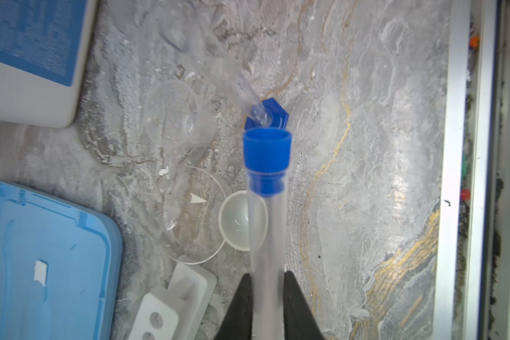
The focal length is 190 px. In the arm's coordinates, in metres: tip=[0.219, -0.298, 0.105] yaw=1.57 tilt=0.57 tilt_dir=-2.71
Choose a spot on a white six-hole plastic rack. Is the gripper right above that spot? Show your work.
White six-hole plastic rack: at (164, 311)
Going straight down, the gripper lands at: (291, 234)
Offset right in the picture ≈ -0.098 m
Offset up in the picture ≈ -0.051 m
Picture right, in the arm's axes = (cos(yaw), sin(yaw)) = (cos(1.57), sin(1.57)) = (0.001, 1.000)
Picture up, in the arm's axes = (-sin(yaw), cos(yaw)) = (-1.000, 0.001)
Move = offset right × picture right + offset up × picture up = -0.098 × (0.001, 1.000) + (-0.051) × (-1.000, 0.001) = (0.051, -0.098) m
New position = tip + move = (0.219, -0.298) + (0.051, -0.098) = (0.270, -0.396) m
Distance to move = √(0.051² + (-0.098)²) = 0.110 m
Lined up (within 0.02 m)? 0.110 ≥ 0.02, so no
